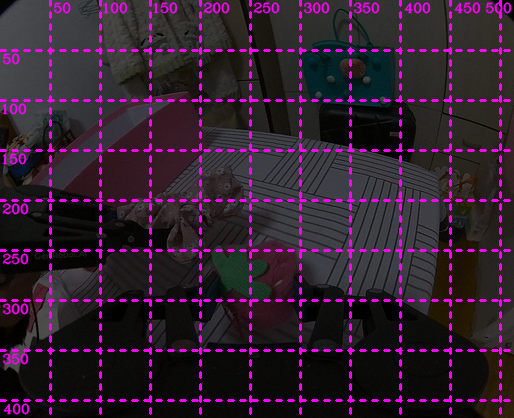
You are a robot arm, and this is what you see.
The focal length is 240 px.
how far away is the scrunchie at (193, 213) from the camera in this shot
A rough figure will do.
The scrunchie at (193, 213) sits about 17 centimetres away.
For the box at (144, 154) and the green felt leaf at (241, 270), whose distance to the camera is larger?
Looks like the box.
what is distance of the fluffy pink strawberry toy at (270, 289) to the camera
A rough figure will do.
About 12 centimetres.
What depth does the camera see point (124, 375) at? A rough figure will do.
Estimated at 4 centimetres.
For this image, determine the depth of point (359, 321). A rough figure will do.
Maybe 16 centimetres.
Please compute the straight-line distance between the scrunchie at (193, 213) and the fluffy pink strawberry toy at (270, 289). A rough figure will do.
Around 9 centimetres.
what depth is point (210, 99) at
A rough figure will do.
Around 113 centimetres.
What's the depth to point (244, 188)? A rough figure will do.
I'd estimate 30 centimetres.
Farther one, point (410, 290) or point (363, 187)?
My answer is point (363, 187).
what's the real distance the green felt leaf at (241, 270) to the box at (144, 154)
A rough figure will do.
I get 24 centimetres.
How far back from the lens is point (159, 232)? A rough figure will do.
16 centimetres or so.
